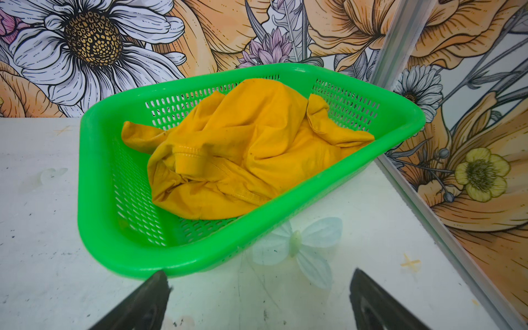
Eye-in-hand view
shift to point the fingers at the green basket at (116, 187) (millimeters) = left: 116; up: 10
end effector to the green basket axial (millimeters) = 71
